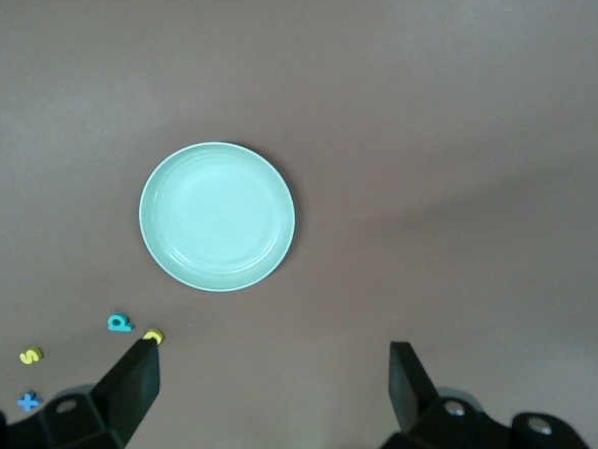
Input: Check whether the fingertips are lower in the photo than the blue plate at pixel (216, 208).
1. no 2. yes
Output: 2
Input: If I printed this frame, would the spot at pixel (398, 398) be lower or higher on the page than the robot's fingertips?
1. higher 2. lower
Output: 2
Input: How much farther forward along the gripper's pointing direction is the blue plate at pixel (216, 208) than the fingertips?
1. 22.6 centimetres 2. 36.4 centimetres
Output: 2
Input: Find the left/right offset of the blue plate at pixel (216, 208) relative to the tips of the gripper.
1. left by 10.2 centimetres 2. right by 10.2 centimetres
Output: 1
